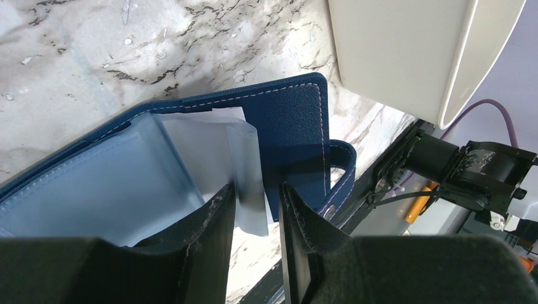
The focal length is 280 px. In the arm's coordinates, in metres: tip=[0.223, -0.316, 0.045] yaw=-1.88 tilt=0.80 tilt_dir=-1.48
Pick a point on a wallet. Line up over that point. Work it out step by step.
Wallet: at (285, 104)
Spot straight below the gripper: (258, 189)
Offset right in the picture ≈ 0.007 m
Offset up in the picture ≈ 0.051 m
Picture right, in the arm's axes = (cos(yaw), sin(yaw)) = (cos(-1.88), sin(-1.88)) = (-0.304, -0.953)
Picture up, in the arm's axes = (-sin(yaw), cos(yaw)) = (0.953, -0.304)
Move = offset right * picture right + offset up * picture up = 0.007 * (-0.304, -0.953) + 0.051 * (0.953, -0.304) = (0.046, -0.022) m
Target = tip + move = (0.223, -0.316) + (0.046, -0.022) = (0.269, -0.338) m
Length of the move = sqrt(0.046^2 + (-0.022)^2) = 0.051 m
Lined up before moving (within 0.02 m)? 0.051 >= 0.02, so no
